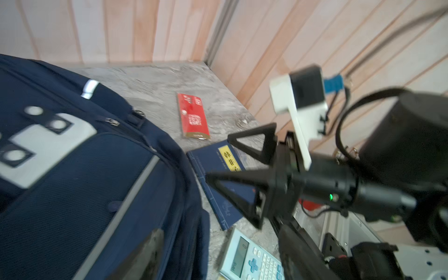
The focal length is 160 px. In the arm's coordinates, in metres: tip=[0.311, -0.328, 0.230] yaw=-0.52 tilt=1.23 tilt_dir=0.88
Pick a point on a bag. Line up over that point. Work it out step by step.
Bag: at (98, 182)
Where the gripper would land: (163, 266)
Gap right in the picture ≈ -0.111 m
Gap up in the picture ≈ 0.086 m
Picture right, in the arm's axes = (cos(yaw), sin(yaw)) = (cos(-0.52), sin(-0.52)) = (0.868, -0.497)
Picture up, in the arm's axes = (-sin(yaw), cos(yaw)) = (0.497, 0.868)
Move = gap right × picture right + gap up × picture up = -0.111 × (0.868, -0.497) + 0.086 × (0.497, 0.868) = (-0.054, 0.130) m
Target = tip + move = (0.311, -0.328) + (-0.054, 0.130) = (0.257, -0.198) m
Distance to move = √((-0.054)² + 0.130²) = 0.141 m
Lined up before the move (within 0.02 m)? 0.141 ≥ 0.02, so no
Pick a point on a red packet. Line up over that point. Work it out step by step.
Red packet: at (195, 127)
Where the gripper would land: (163, 266)
Gap right in the picture ≈ 0.028 m
Gap up in the picture ≈ 0.299 m
Picture right, in the arm's axes = (cos(yaw), sin(yaw)) = (cos(-0.52), sin(-0.52)) = (0.868, -0.497)
Picture up, in the arm's axes = (-sin(yaw), cos(yaw)) = (0.497, 0.868)
Move = gap right × picture right + gap up × picture up = 0.028 × (0.868, -0.497) + 0.299 × (0.497, 0.868) = (0.173, 0.246) m
Target = tip + move = (0.311, -0.328) + (0.173, 0.246) = (0.484, -0.082) m
Distance to move = √(0.173² + 0.246²) = 0.301 m
Lined up before the move (within 0.02 m)? 0.301 ≥ 0.02, so no
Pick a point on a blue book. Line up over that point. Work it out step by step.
Blue book: at (213, 158)
Where the gripper would land: (163, 266)
Gap right in the picture ≈ 0.087 m
Gap up in the picture ≈ 0.218 m
Picture right, in the arm's axes = (cos(yaw), sin(yaw)) = (cos(-0.52), sin(-0.52)) = (0.868, -0.497)
Picture up, in the arm's axes = (-sin(yaw), cos(yaw)) = (0.497, 0.868)
Move = gap right × picture right + gap up × picture up = 0.087 × (0.868, -0.497) + 0.218 × (0.497, 0.868) = (0.184, 0.146) m
Target = tip + move = (0.311, -0.328) + (0.184, 0.146) = (0.495, -0.182) m
Distance to move = √(0.184² + 0.146²) = 0.235 m
Lined up before the move (within 0.02 m)? 0.235 ≥ 0.02, so no
